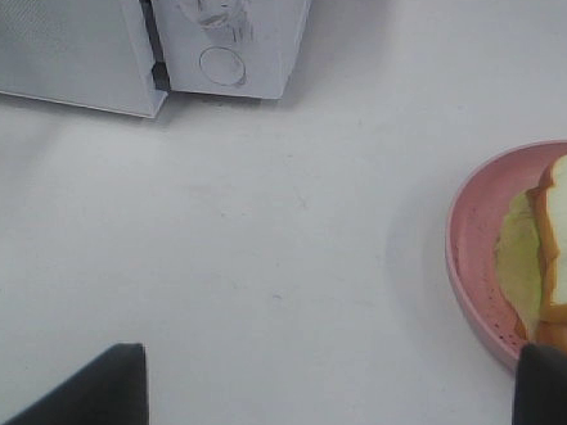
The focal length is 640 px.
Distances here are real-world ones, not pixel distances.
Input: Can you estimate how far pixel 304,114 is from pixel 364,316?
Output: approximately 20.1cm
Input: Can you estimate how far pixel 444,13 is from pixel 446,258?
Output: approximately 32.6cm
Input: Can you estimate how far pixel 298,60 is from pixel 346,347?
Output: approximately 29.4cm
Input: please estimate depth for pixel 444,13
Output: approximately 63.2cm
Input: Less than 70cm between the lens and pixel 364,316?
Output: yes
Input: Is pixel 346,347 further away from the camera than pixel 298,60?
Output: no
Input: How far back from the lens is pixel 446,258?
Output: approximately 40.5cm
